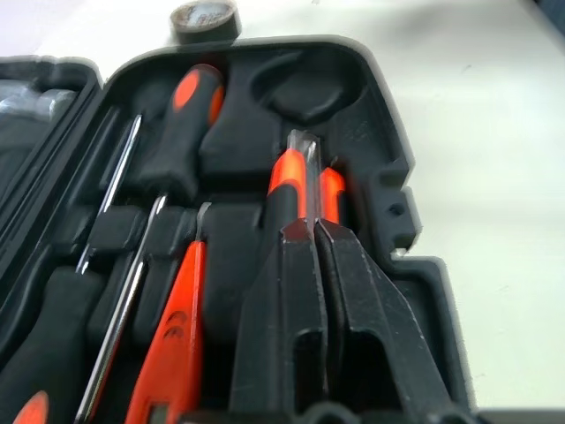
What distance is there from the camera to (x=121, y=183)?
147mm

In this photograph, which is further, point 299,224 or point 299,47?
point 299,47

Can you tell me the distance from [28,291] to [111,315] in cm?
3.2

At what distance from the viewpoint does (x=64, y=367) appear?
3.93 inches

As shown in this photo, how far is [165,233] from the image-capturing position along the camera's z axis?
0.404 feet

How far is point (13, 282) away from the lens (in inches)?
4.50

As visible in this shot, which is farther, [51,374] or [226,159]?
[226,159]

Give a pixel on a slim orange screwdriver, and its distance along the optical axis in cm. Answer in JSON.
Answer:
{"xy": [173, 344], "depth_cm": 9.8}

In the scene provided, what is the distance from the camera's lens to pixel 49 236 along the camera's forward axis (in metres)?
0.13

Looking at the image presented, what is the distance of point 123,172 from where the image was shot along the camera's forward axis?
5.93 inches

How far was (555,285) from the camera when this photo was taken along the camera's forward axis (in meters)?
0.12

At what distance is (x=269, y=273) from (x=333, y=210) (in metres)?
0.06

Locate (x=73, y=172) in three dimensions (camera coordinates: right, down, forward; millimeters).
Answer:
(-89, -17, 147)

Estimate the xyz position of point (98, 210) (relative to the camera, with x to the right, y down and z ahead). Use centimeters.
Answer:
(-7.3, -0.1, 13.8)

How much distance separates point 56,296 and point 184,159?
0.07 metres

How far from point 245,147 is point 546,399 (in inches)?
5.16

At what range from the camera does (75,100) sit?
17.6 centimetres
